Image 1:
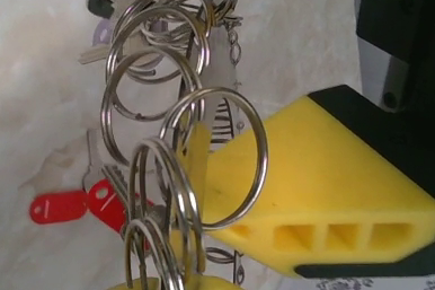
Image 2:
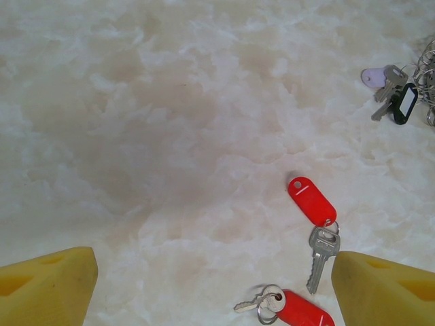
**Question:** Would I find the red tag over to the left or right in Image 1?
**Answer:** left

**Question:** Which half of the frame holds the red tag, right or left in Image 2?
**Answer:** right

